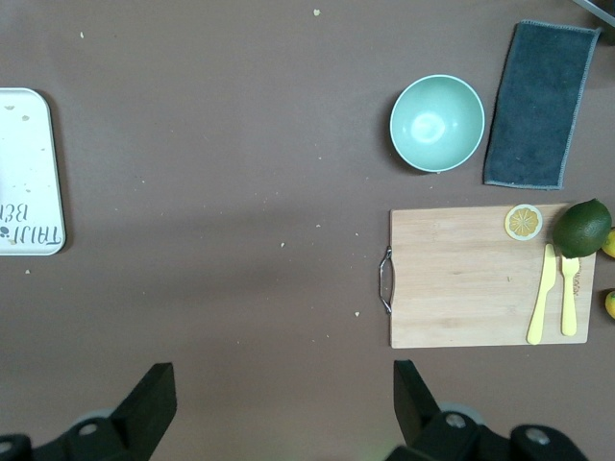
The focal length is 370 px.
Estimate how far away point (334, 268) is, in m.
0.619
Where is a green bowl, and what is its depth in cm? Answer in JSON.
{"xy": [438, 112], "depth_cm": 55.5}
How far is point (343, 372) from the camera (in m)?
0.653
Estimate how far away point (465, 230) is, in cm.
59.0
